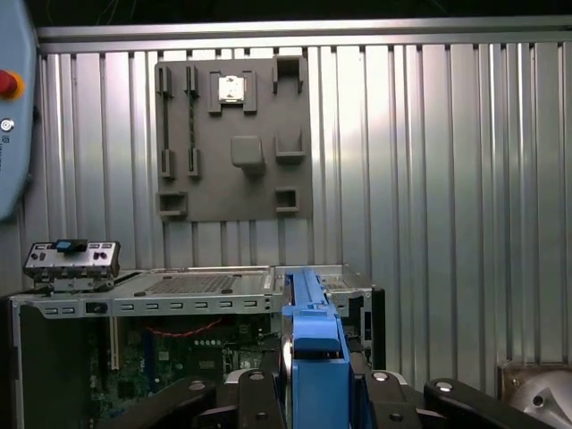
How much distance separates the camera from the spot at [386, 87]? Round it. Answer: 48cm.
How far is the spot at [235, 324] from me, looking through this camera? Round it. Answer: 47cm.
Distance from camera to the spot at [528, 255]: does it exceed 100cm? (Y/N) Answer: N.
From the camera's point of view, is the spot at [29, 317] or the spot at [425, 317] farther away? Answer: The spot at [425, 317].
From where this photo was taken, how far away is the spot at [450, 163]? Round it. Answer: 49cm.
